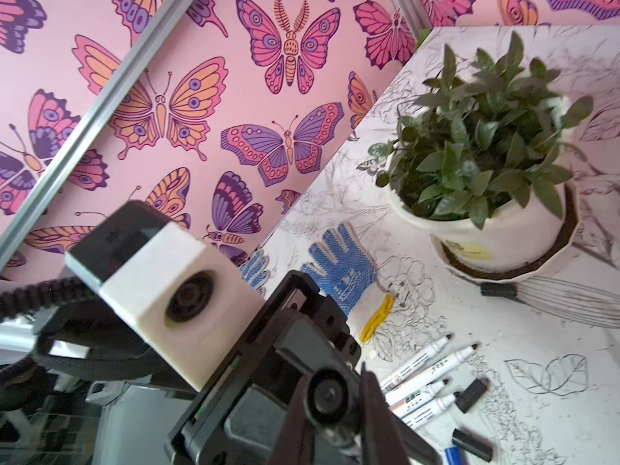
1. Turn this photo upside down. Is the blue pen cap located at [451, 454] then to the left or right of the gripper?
left
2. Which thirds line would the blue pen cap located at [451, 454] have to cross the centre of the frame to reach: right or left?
left
